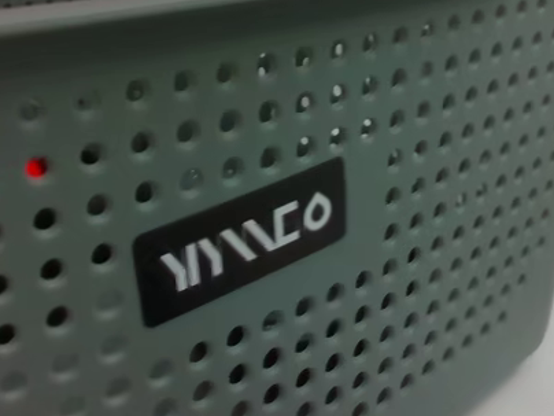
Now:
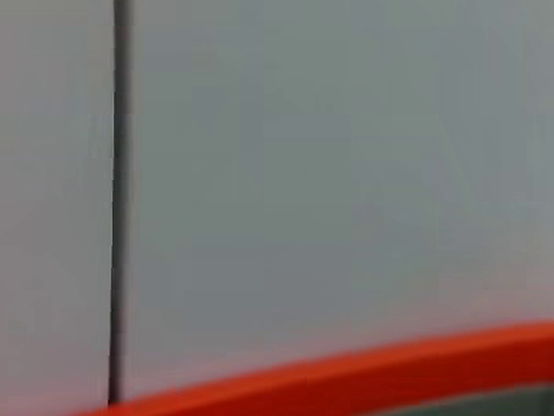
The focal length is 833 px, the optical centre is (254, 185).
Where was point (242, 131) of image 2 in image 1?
out of view
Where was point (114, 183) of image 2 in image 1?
out of view
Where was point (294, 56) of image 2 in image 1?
out of view
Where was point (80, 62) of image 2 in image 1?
out of view
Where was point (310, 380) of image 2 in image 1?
out of view
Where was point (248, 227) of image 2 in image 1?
out of view
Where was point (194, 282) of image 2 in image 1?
out of view
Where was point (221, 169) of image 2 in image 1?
out of view
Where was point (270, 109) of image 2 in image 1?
out of view
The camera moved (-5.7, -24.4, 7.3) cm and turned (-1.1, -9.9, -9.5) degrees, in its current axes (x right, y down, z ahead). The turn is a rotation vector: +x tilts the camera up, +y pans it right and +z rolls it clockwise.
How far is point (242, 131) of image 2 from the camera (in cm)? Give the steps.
Match in image 1: out of view, so can't triangulate
Depth: about 25.0 cm
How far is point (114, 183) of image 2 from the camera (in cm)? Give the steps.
Match in image 1: out of view, so can't triangulate
Depth: about 23.8 cm
